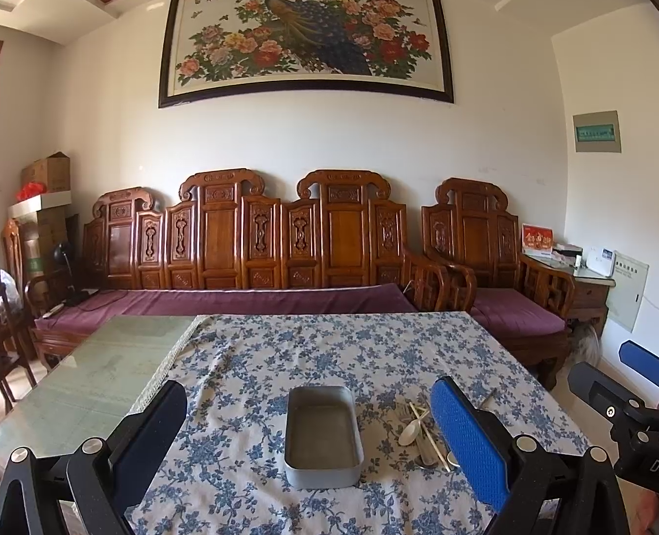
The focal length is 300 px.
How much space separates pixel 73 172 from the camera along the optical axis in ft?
4.955

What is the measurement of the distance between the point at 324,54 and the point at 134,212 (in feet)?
4.922

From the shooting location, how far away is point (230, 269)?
1.623m

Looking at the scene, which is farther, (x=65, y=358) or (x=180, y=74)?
(x=180, y=74)

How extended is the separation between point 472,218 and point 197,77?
1872 mm

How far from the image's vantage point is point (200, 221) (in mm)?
1612

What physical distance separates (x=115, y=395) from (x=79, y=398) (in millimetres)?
111

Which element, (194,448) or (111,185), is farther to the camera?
(111,185)

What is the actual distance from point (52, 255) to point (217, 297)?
3.879 ft

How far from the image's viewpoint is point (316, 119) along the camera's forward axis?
158.7 centimetres

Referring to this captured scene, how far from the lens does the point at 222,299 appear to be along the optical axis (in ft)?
4.732

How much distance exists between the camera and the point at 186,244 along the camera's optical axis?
161.1cm

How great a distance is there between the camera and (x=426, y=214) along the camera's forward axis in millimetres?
1681

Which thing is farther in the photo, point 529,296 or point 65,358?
point 529,296

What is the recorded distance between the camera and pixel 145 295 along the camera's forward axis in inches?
58.50

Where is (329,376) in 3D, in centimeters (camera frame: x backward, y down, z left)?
(-67.7, 25.4, -0.1)

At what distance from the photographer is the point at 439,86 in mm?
1536

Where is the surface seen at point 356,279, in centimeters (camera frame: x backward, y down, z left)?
(-165.6, 6.8, -14.8)

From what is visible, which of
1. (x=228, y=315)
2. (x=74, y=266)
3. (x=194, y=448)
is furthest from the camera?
(x=74, y=266)

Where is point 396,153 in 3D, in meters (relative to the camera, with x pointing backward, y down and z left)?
(-1.649, -0.669, -0.396)

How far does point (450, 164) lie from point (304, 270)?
1.097 meters

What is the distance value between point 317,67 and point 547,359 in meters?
2.014

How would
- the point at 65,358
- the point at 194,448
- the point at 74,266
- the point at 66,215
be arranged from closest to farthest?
the point at 194,448
the point at 65,358
the point at 74,266
the point at 66,215
